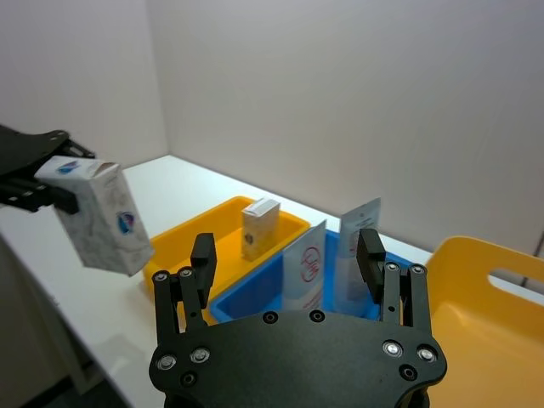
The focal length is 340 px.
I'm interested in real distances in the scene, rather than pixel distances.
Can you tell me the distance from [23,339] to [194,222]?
0.819 meters

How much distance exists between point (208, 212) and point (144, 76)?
0.557 metres

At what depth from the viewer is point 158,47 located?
34.79 inches

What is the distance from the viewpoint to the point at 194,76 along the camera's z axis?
2.696ft

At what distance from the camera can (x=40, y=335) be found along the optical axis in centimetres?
101.7

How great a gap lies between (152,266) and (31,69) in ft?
2.013

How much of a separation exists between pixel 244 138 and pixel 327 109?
25.3cm

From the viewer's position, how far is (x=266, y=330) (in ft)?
0.371

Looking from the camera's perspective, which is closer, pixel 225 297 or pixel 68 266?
pixel 225 297

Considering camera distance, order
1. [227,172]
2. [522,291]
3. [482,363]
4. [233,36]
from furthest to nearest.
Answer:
[227,172], [233,36], [522,291], [482,363]

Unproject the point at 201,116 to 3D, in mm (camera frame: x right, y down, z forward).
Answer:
(-188, -226, 868)

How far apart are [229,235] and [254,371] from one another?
0.554 m

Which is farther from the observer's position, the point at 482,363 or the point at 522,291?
the point at 522,291

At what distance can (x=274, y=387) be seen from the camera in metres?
0.096

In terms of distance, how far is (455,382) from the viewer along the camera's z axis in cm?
37.1

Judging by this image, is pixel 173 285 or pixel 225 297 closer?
pixel 173 285

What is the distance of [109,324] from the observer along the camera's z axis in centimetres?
47.0

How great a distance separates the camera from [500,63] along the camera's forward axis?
40.1 centimetres

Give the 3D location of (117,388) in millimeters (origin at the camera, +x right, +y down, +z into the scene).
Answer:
(-183, 219, 388)

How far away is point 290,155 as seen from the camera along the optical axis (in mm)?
711

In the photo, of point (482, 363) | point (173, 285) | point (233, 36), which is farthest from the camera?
point (233, 36)

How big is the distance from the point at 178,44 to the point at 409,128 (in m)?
0.614

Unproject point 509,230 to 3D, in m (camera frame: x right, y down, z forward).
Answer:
(0.340, 0.040, 0.476)
